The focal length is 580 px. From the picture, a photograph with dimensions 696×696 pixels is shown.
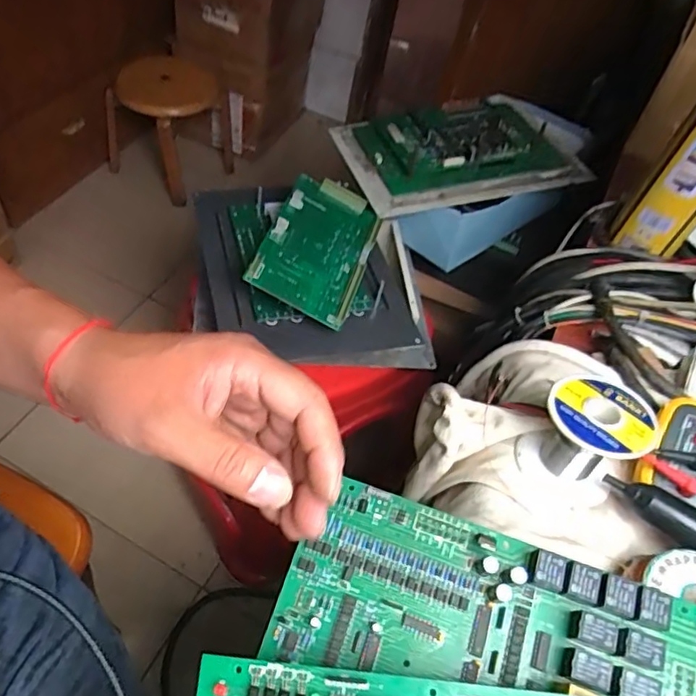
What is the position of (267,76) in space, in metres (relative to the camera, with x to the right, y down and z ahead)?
(-0.215, -0.694, 1.494)

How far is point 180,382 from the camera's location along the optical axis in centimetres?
24.9

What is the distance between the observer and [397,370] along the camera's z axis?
0.74 m

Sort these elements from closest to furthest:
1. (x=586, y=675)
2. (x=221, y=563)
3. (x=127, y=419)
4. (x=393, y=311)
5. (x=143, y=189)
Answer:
1. (x=127, y=419)
2. (x=586, y=675)
3. (x=393, y=311)
4. (x=221, y=563)
5. (x=143, y=189)

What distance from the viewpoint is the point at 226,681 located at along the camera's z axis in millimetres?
278

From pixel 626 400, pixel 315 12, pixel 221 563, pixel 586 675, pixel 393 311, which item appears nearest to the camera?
pixel 586 675

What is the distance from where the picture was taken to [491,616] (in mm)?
333

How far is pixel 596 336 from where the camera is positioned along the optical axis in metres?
0.55

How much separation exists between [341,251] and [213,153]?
3.708 ft

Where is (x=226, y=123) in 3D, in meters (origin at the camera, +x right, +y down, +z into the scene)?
(-0.338, -0.610, 1.567)

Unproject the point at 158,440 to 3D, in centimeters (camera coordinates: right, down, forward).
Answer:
(-8.3, 4.1, 24.0)

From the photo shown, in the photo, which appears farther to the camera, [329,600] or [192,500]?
[192,500]

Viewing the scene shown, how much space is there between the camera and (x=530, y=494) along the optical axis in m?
0.42

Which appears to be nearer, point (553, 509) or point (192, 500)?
point (553, 509)

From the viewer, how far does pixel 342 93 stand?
70.94 inches

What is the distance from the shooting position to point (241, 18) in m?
1.37

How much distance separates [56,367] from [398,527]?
217mm

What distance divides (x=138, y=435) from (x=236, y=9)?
139.7 cm

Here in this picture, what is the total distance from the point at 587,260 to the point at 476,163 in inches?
10.36

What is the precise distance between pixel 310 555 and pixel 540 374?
0.25 meters

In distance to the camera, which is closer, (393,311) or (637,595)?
(637,595)

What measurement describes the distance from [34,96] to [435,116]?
35.84 inches

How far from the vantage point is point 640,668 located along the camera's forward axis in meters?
0.31
